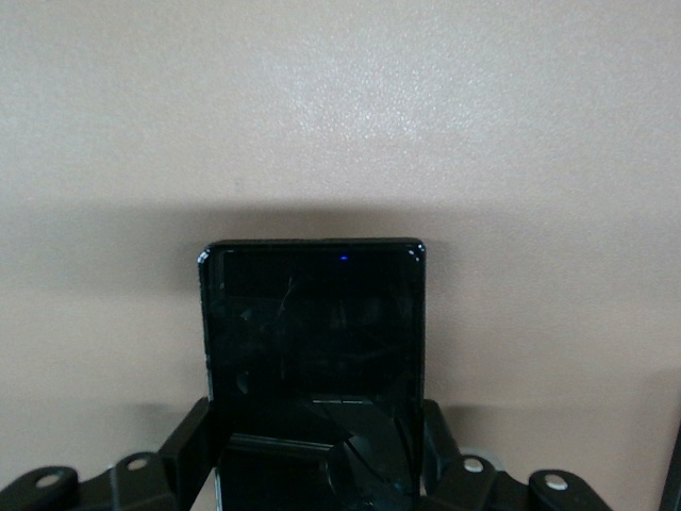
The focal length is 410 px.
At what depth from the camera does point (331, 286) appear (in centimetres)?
12.7

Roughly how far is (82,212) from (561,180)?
0.156 m

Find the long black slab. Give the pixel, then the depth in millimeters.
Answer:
(315,341), 130 millimeters

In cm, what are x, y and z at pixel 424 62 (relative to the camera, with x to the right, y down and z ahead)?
(2.4, -6.0, 12.5)

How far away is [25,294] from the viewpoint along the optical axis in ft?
0.457

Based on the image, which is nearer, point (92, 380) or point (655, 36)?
point (655, 36)

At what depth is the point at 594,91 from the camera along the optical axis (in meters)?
0.126

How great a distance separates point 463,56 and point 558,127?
0.037 meters

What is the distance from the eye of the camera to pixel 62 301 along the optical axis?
0.140 m

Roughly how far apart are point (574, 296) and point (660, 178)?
0.046 meters

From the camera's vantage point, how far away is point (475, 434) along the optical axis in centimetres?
14.9

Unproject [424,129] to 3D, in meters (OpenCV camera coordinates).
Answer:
(0.025, -0.041, 0.129)

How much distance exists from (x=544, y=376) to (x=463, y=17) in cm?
12.1

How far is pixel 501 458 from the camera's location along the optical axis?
0.496 ft

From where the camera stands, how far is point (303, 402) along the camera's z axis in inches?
5.26

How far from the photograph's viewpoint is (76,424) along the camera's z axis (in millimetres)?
148
